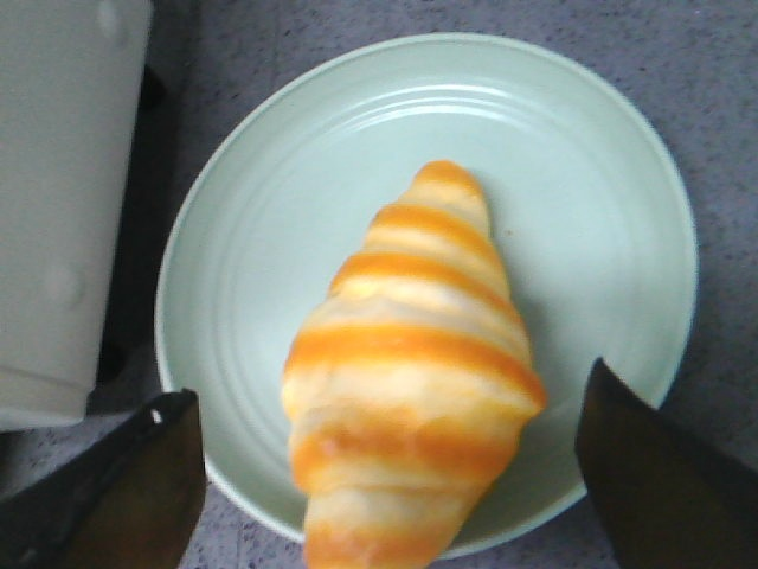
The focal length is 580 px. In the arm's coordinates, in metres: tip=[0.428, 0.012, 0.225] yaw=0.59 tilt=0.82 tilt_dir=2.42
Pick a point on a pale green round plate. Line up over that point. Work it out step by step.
Pale green round plate: at (593, 166)
Spot straight below the gripper: (438, 459)
Gap right in the picture ≈ 0.059 m
Gap up in the picture ≈ 0.108 m
Picture right, in the arm's axes = (cos(yaw), sin(yaw)) = (cos(0.59), sin(0.59)) = (0.831, 0.556)
Picture up, in the arm's axes = (-sin(yaw), cos(yaw)) = (-0.556, 0.831)
Move = gap right × picture right + gap up × picture up = 0.059 × (0.831, 0.556) + 0.108 × (-0.556, 0.831) = (-0.011, 0.123) m
Target = tip + move = (0.428, 0.012) + (-0.011, 0.123) = (0.417, 0.135) m
Distance to move = √((-0.011)² + 0.123²) = 0.123 m
Lined up before the move (within 0.02 m)? 0.123 ≥ 0.02, so no
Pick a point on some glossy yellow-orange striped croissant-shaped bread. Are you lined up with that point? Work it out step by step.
Glossy yellow-orange striped croissant-shaped bread: at (409, 379)
Spot straight below the gripper: (438, 459)
Gap right in the picture ≈ -0.005 m
Gap up in the picture ≈ 0.020 m
Picture right, in the arm's axes = (cos(yaw), sin(yaw)) = (cos(0.59), sin(0.59)) = (0.831, 0.556)
Picture up, in the arm's axes = (-sin(yaw), cos(yaw)) = (-0.556, 0.831)
Move = gap right × picture right + gap up × picture up = -0.005 × (0.831, 0.556) + 0.020 × (-0.556, 0.831) = (-0.015, 0.014) m
Target = tip + move = (0.428, 0.012) + (-0.015, 0.014) = (0.413, 0.026) m
Distance to move = √((-0.015)² + 0.014²) = 0.021 m
Lined up (within 0.02 m)? 0.021 ≥ 0.02, so no
